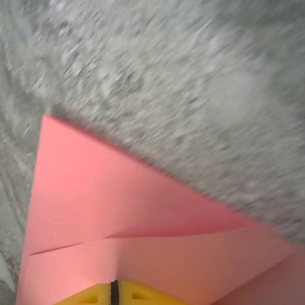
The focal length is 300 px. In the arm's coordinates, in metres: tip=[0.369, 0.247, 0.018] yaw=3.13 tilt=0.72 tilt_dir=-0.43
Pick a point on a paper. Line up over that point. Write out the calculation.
Paper: pixel (96, 207)
Where the gripper would land: (121, 292)
Gap right in the picture ~ -0.006 m
Gap up in the picture ~ 0.028 m
Picture right, in the arm's axes = (cos(yaw), sin(yaw)) = (cos(3.13), sin(3.13)) = (-1.000, 0.012)
Picture up, in the arm's axes = (-sin(yaw), cos(yaw)) = (-0.012, -1.000)
Move = gap right * picture right + gap up * picture up = -0.006 * (-1.000, 0.012) + 0.028 * (-0.012, -1.000) = (0.006, -0.028) m
New position = tip + move = (0.369, 0.247) + (0.006, -0.028) = (0.375, 0.219) m
Distance to move = sqrt(0.006**2 + (-0.028)**2) = 0.029 m
Lined up before moving (within 0.02 m)? 0.029 >= 0.02, so no
